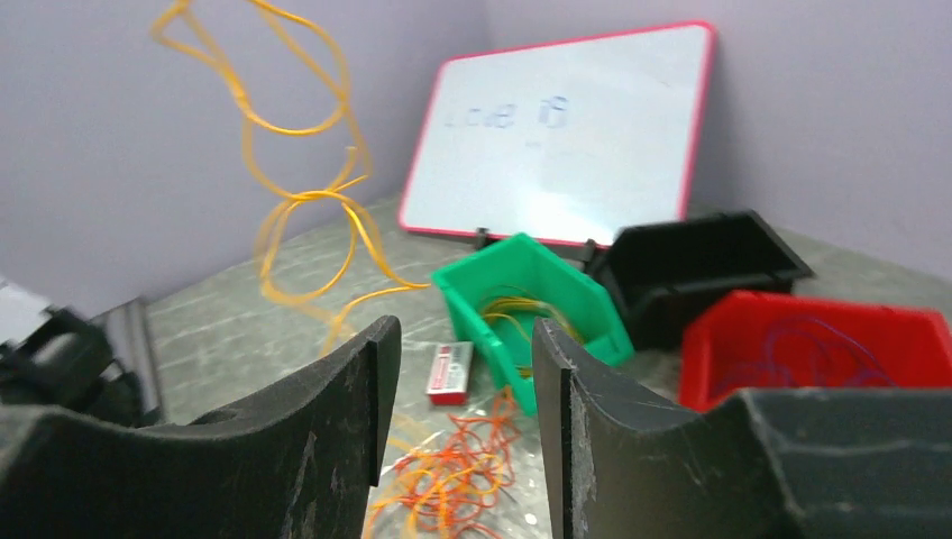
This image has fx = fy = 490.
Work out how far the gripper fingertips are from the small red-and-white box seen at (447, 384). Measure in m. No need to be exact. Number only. 0.34
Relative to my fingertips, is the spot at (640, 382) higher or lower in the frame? lower
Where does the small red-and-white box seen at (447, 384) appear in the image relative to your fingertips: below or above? below
